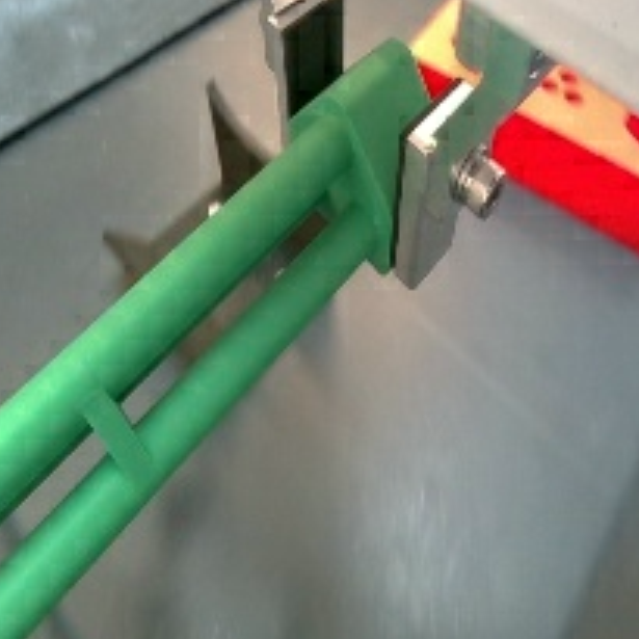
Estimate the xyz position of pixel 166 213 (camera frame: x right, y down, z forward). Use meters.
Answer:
(-0.122, -0.064, 0.391)

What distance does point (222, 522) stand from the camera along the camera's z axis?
282 millimetres

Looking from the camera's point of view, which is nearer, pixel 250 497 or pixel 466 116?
pixel 466 116

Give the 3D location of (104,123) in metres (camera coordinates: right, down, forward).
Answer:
(-0.196, -0.135, 0.444)

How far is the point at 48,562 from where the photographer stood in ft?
0.330

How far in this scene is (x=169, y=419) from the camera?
10.9cm

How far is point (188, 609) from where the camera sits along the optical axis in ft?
0.863

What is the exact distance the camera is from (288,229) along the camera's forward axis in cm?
12.0

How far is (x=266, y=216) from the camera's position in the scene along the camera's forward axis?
0.115 metres

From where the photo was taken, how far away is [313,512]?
0.928 feet

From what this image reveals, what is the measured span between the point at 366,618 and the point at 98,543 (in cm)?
18.8

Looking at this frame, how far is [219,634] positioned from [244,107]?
332 millimetres

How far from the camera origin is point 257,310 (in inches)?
4.77

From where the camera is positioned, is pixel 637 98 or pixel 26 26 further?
pixel 26 26

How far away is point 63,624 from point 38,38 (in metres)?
0.375

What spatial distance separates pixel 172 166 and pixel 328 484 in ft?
0.817

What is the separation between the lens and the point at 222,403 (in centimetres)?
11.4

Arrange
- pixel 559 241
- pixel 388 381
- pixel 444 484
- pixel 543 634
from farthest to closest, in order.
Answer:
pixel 559 241, pixel 388 381, pixel 444 484, pixel 543 634

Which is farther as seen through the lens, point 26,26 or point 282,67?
point 26,26

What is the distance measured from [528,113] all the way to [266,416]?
258 mm

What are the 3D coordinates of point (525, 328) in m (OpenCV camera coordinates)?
(0.143, 0.005, 0.333)

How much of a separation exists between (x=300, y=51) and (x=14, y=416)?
97mm

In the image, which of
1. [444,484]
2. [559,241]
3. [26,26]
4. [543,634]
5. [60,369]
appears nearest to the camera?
[60,369]
